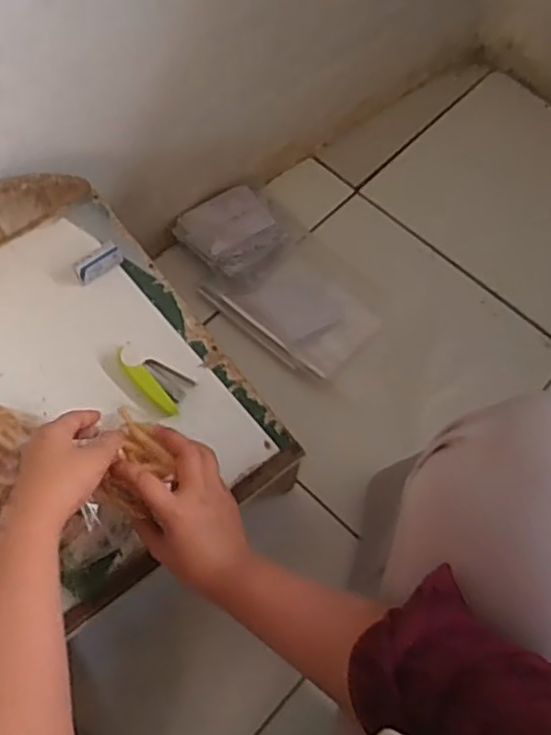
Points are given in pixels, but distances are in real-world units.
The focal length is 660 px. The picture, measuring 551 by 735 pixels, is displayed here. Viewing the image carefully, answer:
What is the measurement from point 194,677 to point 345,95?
0.834 meters

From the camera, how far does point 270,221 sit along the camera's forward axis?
900mm

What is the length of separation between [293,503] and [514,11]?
85.6 cm

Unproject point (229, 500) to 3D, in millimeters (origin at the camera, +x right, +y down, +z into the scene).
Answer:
(-39, 113, 564)

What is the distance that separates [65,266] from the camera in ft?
2.402

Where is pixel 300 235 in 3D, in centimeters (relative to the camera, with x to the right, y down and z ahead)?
(3.6, -18.6, 92.3)

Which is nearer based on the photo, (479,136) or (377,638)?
(377,638)

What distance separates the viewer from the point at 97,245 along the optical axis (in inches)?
29.12

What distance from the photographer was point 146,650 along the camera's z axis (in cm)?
79.8

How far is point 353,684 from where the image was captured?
42.8 centimetres

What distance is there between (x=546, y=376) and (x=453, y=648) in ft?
1.947

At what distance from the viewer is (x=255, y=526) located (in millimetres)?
850

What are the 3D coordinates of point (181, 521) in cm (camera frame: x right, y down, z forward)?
(-7.5, 12.3, 53.0)

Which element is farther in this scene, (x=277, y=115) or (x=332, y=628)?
(x=277, y=115)

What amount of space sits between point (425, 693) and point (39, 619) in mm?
246

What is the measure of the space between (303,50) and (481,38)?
1.410 feet

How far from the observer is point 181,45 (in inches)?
28.37

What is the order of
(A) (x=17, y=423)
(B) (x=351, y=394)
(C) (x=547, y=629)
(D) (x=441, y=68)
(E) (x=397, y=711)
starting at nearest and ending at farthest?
(E) (x=397, y=711)
(C) (x=547, y=629)
(A) (x=17, y=423)
(B) (x=351, y=394)
(D) (x=441, y=68)

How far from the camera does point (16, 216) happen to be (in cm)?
72.1

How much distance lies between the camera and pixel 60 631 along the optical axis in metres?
0.435

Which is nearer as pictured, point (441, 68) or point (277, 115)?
point (277, 115)

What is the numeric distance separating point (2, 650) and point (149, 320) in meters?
0.381

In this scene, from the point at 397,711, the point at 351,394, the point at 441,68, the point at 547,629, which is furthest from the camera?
the point at 441,68
